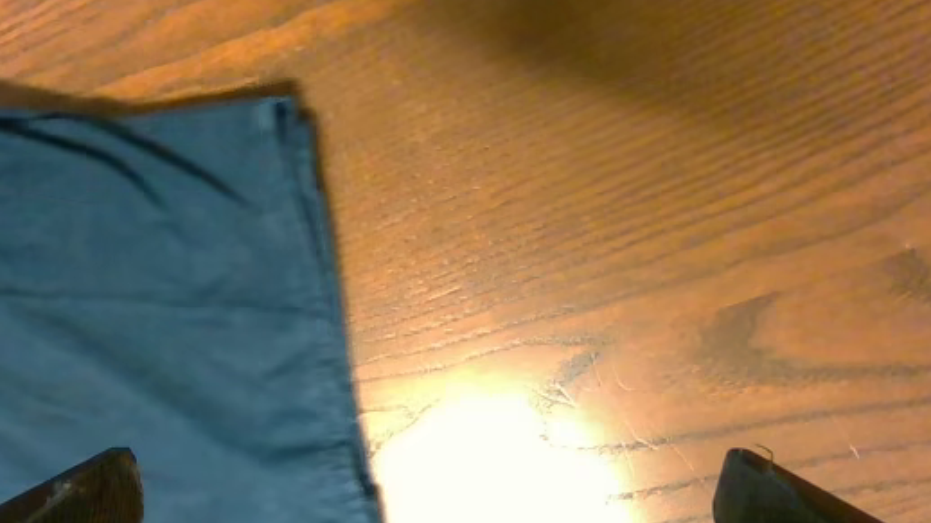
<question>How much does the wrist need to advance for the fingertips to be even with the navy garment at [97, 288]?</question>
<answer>21.7cm</answer>
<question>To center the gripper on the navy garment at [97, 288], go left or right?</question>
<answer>left</answer>
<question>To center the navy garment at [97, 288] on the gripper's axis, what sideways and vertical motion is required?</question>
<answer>left by 18.3cm and down by 6.4cm</answer>
